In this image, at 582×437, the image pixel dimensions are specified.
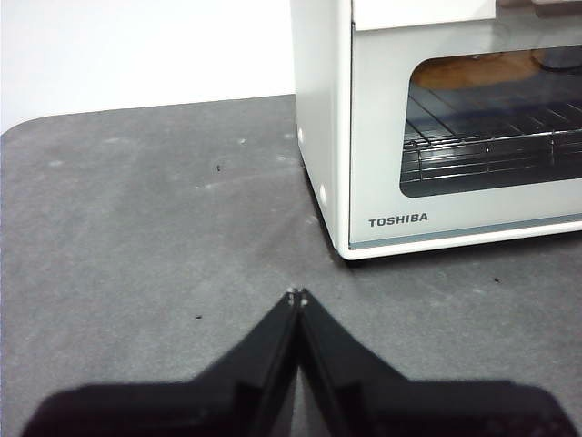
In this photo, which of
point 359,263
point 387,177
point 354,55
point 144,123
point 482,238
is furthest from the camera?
point 144,123

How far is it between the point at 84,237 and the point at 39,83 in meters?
0.422

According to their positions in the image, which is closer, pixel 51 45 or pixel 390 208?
pixel 390 208

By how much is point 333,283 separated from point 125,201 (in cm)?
23.4

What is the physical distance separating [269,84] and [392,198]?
0.491 meters

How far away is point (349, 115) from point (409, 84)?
0.116 feet

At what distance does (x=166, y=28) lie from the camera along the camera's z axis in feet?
2.043

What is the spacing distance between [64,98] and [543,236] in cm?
68.1

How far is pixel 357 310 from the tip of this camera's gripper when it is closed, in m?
0.151

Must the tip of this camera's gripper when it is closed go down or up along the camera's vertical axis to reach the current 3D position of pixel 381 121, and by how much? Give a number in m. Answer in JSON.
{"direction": "up", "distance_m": 0.083}

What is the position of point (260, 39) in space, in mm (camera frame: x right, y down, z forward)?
(-58, -281, 648)

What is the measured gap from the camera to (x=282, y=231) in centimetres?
34.6

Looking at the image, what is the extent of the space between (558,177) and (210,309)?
0.782 ft

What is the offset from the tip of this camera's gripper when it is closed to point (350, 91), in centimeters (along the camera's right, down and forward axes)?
(2.7, -9.6, 9.4)

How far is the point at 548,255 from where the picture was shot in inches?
11.89

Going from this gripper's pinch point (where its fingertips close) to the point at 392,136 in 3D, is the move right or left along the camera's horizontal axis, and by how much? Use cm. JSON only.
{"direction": "right", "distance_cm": 5.2}

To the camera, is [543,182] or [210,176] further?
[210,176]

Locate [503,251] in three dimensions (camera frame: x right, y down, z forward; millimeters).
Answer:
(153, 24, 309)

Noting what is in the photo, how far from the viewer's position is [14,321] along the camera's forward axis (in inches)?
10.75

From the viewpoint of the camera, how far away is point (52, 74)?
635 millimetres

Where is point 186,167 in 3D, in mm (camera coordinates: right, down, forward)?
(-125, -58, 465)

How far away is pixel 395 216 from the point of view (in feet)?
0.857

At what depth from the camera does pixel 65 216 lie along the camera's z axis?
1.266 feet

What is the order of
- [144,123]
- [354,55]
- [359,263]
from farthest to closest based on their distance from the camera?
[144,123] → [359,263] → [354,55]

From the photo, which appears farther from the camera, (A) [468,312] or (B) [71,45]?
(B) [71,45]

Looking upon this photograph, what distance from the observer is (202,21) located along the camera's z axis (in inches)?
24.56

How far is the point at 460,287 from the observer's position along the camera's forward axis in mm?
279
